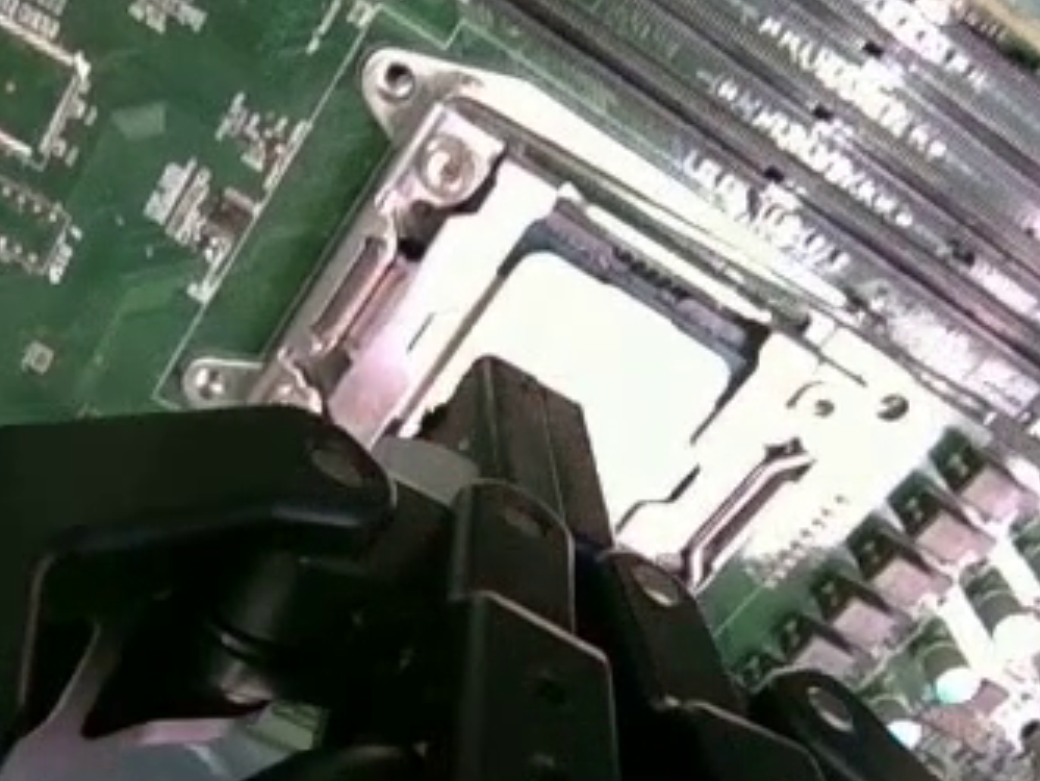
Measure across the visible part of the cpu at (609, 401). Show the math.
Real size: about 4.1 cm
Edges: (479, 321), (695, 454)
Size in the image = sqrt((695 - 479)^2 + (454 - 321)^2) = 254 px
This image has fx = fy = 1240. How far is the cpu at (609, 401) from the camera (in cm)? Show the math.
Distance from the camera = focal length * real size / size in the image = 1240 * 4.1 / 254 = 20.0 cm
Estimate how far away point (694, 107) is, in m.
0.17
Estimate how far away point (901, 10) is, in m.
0.17
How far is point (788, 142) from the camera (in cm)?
17.5
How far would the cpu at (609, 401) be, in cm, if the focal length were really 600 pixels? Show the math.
Distance from the camera = focal length * real size / size in the image = 600 * 4.1 / 254 = 9.7 cm
